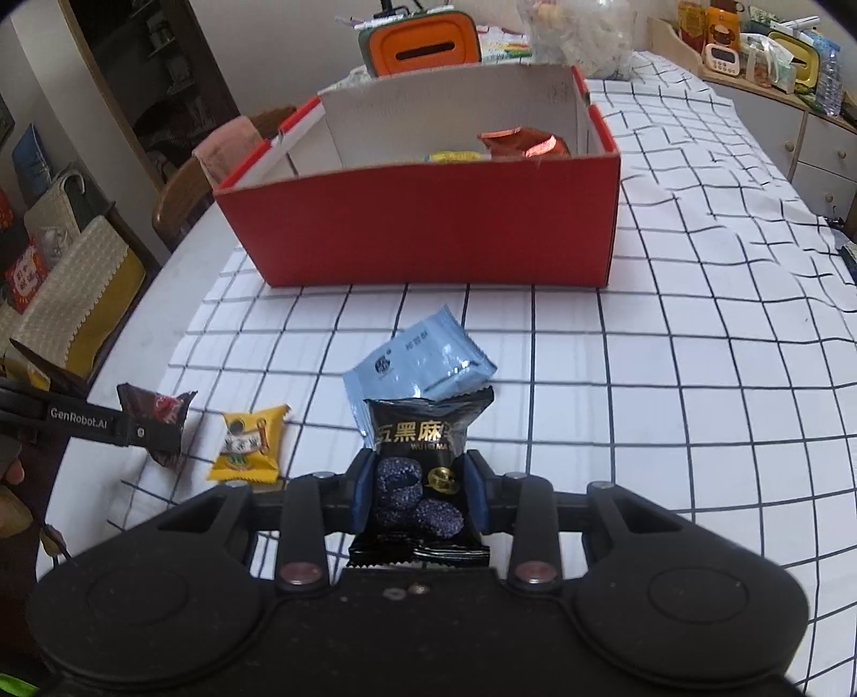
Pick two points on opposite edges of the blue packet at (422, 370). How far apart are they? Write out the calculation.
True size ≈ 8.5 cm
Edges: (353, 413), (472, 340)
Apparent size = sqrt((472 - 353)^2 + (413 - 340)^2) = 140 px
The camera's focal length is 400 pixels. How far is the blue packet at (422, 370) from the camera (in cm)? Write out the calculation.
Depth = focal length * true size / apparent size = 400 * 8.5 / 140 = 24.3 cm
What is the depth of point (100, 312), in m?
1.373
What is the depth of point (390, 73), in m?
0.531
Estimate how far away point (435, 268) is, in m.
0.277
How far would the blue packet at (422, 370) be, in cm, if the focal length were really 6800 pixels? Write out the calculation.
Depth = focal length * true size / apparent size = 6800 * 8.5 / 140 = 412.9 cm
